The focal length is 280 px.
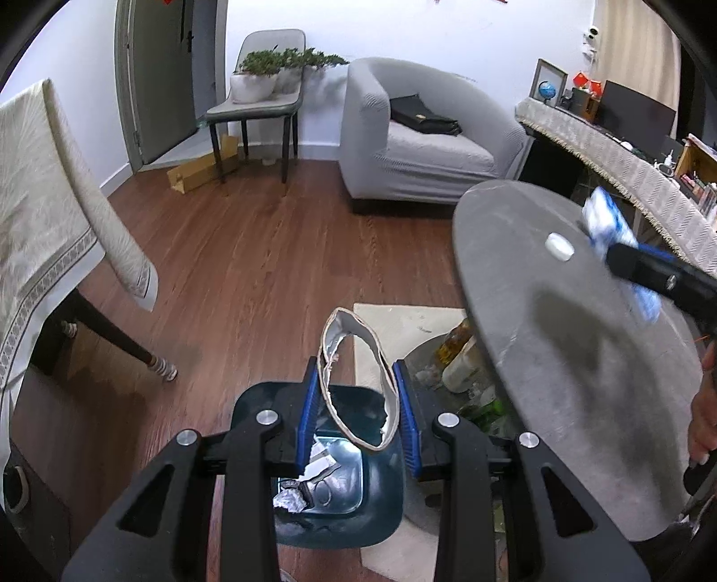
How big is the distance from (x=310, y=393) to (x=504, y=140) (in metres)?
1.181

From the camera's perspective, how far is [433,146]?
87.3 centimetres

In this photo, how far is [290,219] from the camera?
106.0 cm

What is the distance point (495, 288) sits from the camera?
170 mm

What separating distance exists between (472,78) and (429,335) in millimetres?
1433

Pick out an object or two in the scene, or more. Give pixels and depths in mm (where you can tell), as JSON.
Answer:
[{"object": "pack", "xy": [605, 220]}, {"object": "torn foil-lined ring lid", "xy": [386, 385]}, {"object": "grey armchair", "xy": [421, 148], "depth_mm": 867}, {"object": "plant", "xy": [259, 64]}, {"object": "dark blue trash bin", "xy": [341, 524], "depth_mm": 418}]

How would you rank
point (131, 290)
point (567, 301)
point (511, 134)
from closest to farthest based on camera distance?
1. point (567, 301)
2. point (131, 290)
3. point (511, 134)

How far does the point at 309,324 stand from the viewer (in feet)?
2.464

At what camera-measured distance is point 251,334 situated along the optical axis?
708 millimetres

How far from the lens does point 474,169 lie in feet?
3.100

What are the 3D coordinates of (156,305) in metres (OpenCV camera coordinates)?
(-0.647, 0.031, 0.719)

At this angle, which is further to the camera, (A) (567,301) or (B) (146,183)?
(B) (146,183)

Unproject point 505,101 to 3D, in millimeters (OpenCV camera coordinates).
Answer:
(884, -1157, 1143)

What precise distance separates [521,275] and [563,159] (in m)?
1.617

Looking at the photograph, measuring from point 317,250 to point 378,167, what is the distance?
370 mm

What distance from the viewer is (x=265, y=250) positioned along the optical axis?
93.0 cm

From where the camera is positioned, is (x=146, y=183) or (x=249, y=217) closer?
(x=249, y=217)

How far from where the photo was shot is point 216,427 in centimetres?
53.0
